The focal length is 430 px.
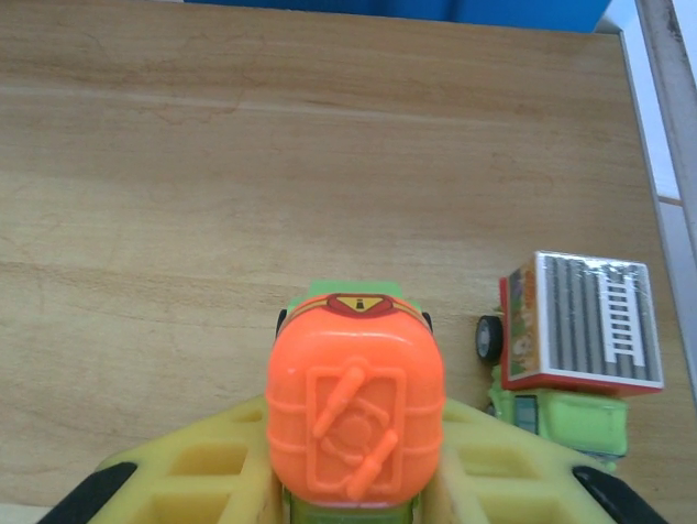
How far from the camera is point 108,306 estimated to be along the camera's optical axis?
13.0 cm

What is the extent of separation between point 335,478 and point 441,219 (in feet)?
0.333

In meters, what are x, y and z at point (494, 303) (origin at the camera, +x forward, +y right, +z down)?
(0.133, 0.045, 0.013)

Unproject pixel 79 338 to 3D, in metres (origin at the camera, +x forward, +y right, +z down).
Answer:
(0.127, -0.080, 0.023)

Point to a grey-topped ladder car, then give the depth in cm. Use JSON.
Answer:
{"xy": [575, 350], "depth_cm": 9.0}

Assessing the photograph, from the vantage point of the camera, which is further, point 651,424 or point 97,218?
point 97,218

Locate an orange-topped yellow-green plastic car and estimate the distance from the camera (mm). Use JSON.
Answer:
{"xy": [354, 411], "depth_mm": 56}

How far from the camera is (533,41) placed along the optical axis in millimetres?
175

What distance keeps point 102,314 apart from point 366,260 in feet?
0.269

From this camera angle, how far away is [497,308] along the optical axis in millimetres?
132

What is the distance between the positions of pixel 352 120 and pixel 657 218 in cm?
10.7

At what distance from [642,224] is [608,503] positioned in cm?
11.9

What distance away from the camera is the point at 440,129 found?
158 mm

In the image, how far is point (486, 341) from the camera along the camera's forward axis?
0.119 meters

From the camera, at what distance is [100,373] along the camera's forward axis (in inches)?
4.84

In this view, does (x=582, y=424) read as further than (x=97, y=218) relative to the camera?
No

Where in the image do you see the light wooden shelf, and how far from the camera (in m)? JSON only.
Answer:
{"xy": [163, 164], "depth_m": 0.150}

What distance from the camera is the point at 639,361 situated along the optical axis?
8.9 centimetres

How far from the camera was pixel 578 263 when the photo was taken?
9.8cm

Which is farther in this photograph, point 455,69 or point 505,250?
point 455,69
